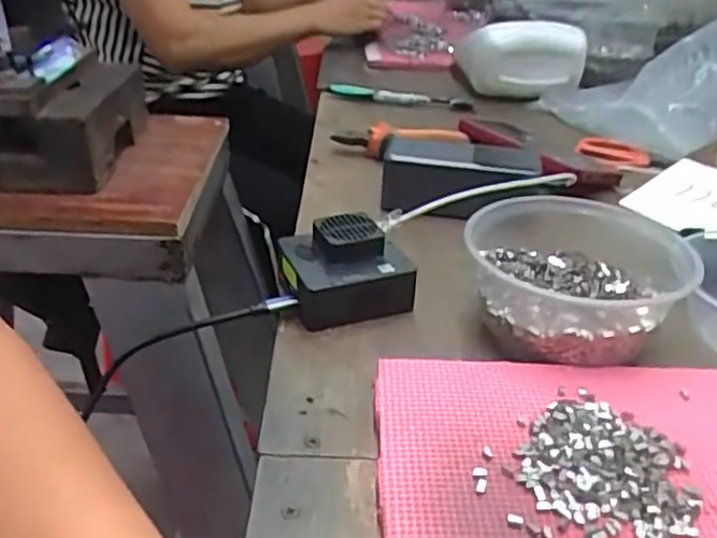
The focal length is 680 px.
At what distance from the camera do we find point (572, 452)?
33.0 centimetres

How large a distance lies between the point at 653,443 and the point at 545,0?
3.833 ft

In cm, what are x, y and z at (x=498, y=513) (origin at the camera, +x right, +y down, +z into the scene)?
(6.2, 10.8, 30.3)

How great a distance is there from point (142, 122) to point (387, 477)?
650mm

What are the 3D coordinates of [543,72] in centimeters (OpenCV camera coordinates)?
(24.2, -25.7, 90.0)

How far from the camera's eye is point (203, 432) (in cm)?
71.3

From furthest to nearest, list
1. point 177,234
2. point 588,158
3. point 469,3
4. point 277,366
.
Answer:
point 469,3 > point 588,158 > point 177,234 > point 277,366

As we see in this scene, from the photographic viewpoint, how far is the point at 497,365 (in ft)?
1.299

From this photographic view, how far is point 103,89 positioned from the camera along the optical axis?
73.6 centimetres

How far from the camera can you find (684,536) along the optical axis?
0.296 meters

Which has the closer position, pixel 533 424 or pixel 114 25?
pixel 533 424

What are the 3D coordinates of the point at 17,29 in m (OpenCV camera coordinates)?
(-0.340, -0.239, 0.675)

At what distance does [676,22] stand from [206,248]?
30.19 inches

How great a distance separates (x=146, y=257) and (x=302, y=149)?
41.6 centimetres

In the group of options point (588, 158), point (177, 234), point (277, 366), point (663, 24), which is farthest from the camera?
point (663, 24)

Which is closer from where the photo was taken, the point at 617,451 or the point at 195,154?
the point at 617,451

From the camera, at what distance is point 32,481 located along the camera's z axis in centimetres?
27.0

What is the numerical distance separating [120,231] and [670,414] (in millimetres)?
498

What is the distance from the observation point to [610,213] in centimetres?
47.6

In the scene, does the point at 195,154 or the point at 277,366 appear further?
the point at 195,154

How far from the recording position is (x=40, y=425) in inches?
11.72

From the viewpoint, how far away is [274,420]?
37.2cm

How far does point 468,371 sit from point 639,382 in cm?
9.5
